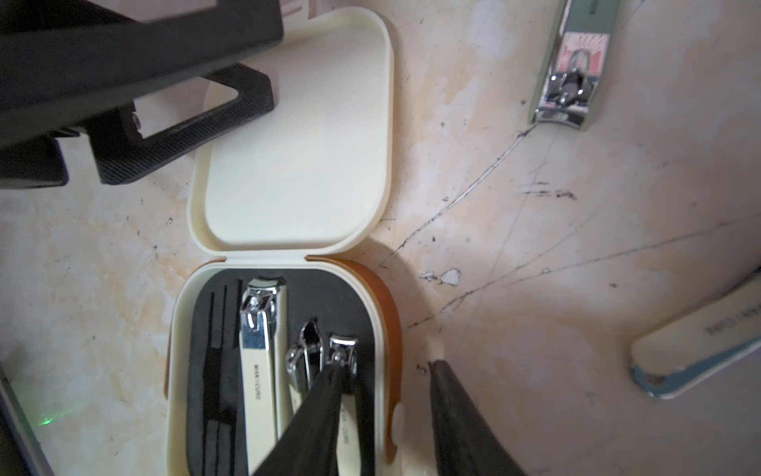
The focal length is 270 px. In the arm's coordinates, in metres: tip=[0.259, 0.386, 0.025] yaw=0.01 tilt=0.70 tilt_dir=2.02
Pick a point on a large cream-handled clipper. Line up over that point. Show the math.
Large cream-handled clipper: pixel (260, 362)
Going straight down, the gripper lands at: (382, 386)
Gap right in the picture ≈ -0.051 m
Gap up in the picture ≈ 0.005 m
Picture right, in the arm's axes = (cos(yaw), sin(yaw)) = (cos(0.01), sin(0.01)) = (1.000, 0.010)
Picture up, in the arm's axes = (-sin(yaw), cos(yaw)) = (-0.010, 1.000)
Move = gap right × picture right + gap up × picture up = -0.051 × (1.000, 0.010) + 0.005 × (-0.010, 1.000) = (-0.051, 0.004) m
Target = tip + move = (0.259, 0.386) + (-0.051, 0.004) = (0.208, 0.390) m
Distance to move = √((-0.051)² + 0.004²) = 0.051 m
Already lined up (within 0.02 m)? 0.051 ≥ 0.02, so no
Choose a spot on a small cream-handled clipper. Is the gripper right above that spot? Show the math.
Small cream-handled clipper: pixel (346, 350)
Going straight down, the gripper lands at: (382, 386)
Gap right in the picture ≈ -0.014 m
Gap up in the picture ≈ 0.010 m
Picture right, in the arm's axes = (cos(yaw), sin(yaw)) = (cos(0.01), sin(0.01)) = (1.000, 0.010)
Picture up, in the arm's axes = (-sin(yaw), cos(yaw)) = (-0.010, 1.000)
Move = gap right × picture right + gap up × picture up = -0.014 × (1.000, 0.010) + 0.010 × (-0.010, 1.000) = (-0.014, 0.010) m
Target = tip + move = (0.259, 0.386) + (-0.014, 0.010) = (0.245, 0.396) m
Distance to move = √((-0.014)² + 0.010²) = 0.017 m
Lined up (within 0.02 m)? 0.017 < 0.02, so yes
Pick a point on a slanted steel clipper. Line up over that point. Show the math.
Slanted steel clipper: pixel (302, 358)
Going straight down, the gripper lands at: (382, 386)
Gap right in the picture ≈ -0.032 m
Gap up in the picture ≈ 0.006 m
Picture right, in the arm's axes = (cos(yaw), sin(yaw)) = (cos(0.01), sin(0.01)) = (1.000, 0.010)
Picture up, in the arm's axes = (-sin(yaw), cos(yaw)) = (-0.010, 1.000)
Move = gap right × picture right + gap up × picture up = -0.032 × (1.000, 0.010) + 0.006 × (-0.010, 1.000) = (-0.032, 0.006) m
Target = tip + move = (0.259, 0.386) + (-0.032, 0.006) = (0.227, 0.392) m
Distance to move = √((-0.032)² + 0.006²) = 0.033 m
Already lined up (within 0.02 m)? 0.033 ≥ 0.02, so no
